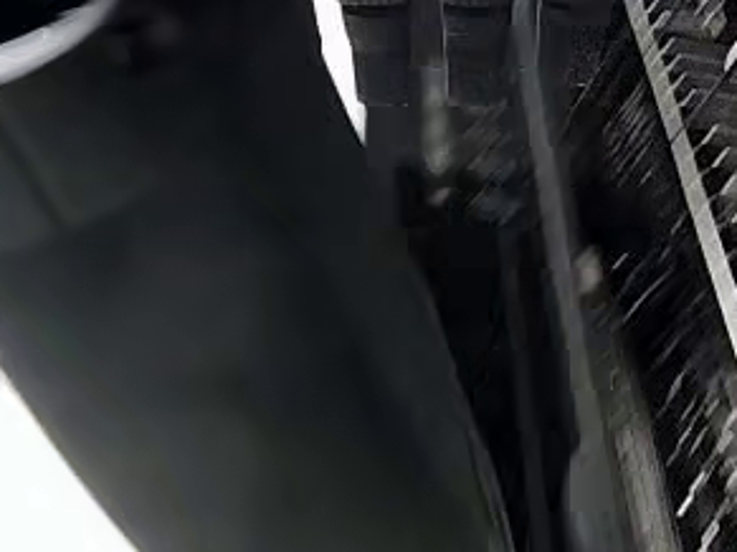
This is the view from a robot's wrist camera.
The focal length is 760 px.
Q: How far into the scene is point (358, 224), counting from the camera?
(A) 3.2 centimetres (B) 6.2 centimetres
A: B
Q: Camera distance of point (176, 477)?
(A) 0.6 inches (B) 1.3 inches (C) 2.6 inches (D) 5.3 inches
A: C
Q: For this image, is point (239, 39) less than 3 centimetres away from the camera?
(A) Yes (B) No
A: B
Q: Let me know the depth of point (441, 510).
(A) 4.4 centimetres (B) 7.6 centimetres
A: B
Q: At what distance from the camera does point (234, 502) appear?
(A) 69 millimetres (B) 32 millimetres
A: A
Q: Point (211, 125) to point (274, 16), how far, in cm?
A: 1.0 centimetres
